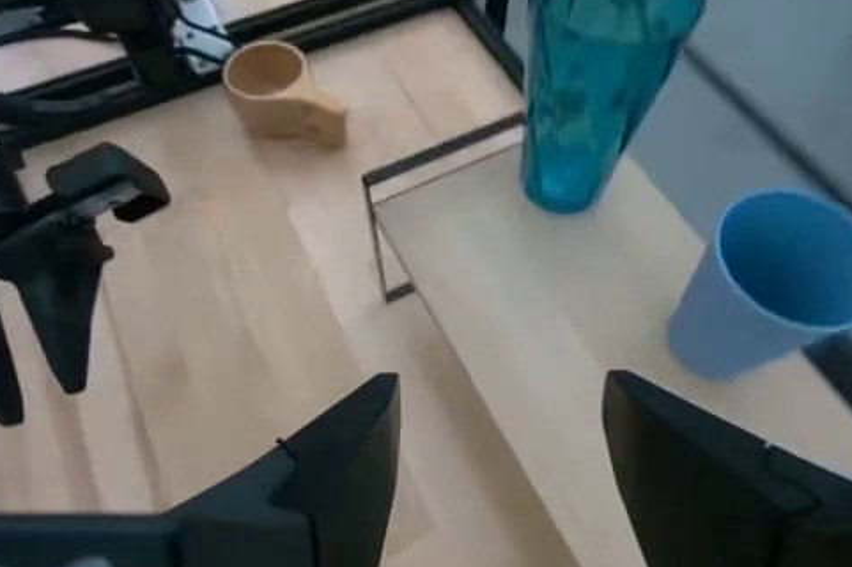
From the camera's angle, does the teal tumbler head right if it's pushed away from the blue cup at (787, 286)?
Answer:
no
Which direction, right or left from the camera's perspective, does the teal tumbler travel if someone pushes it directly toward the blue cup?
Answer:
right
